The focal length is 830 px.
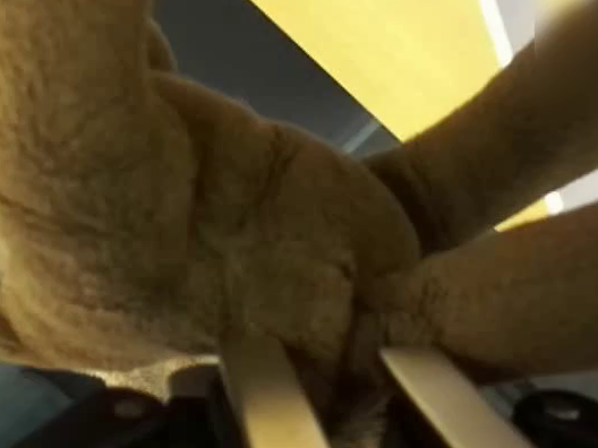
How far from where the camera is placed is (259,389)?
4.55 inches

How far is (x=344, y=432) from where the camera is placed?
0.141 m

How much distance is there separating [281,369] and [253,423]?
0.017m

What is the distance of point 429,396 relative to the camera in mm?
120

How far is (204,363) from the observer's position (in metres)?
0.134

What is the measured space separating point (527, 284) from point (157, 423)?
58mm

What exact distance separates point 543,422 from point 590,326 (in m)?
0.016

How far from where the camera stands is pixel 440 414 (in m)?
0.116

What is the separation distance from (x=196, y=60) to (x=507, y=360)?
795 millimetres

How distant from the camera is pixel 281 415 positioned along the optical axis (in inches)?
4.31

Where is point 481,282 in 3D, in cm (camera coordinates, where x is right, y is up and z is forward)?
(2.6, -0.9, 13.1)

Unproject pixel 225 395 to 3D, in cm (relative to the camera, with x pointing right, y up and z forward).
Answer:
(-1.1, -2.5, 12.1)

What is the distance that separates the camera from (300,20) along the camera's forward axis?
0.747 metres

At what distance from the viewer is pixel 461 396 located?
0.122 meters

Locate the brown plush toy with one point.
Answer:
(109,188)
